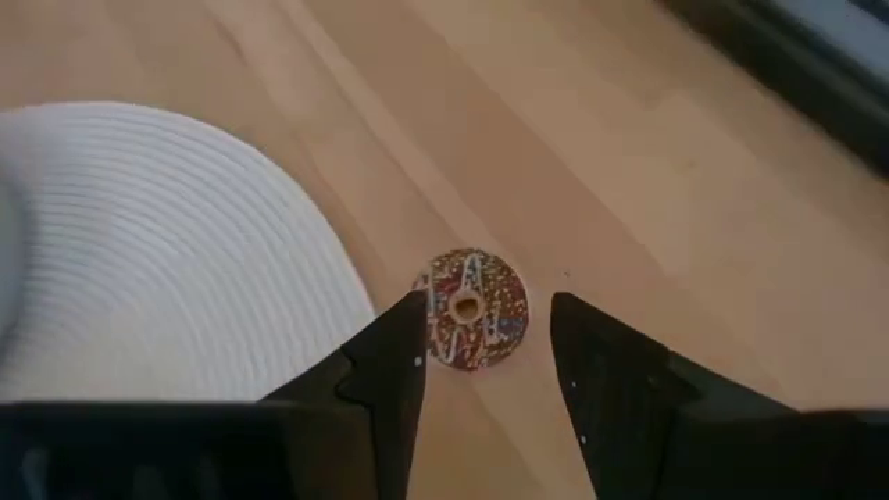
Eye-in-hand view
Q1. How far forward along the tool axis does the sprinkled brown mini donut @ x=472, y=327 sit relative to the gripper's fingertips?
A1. 6 centimetres

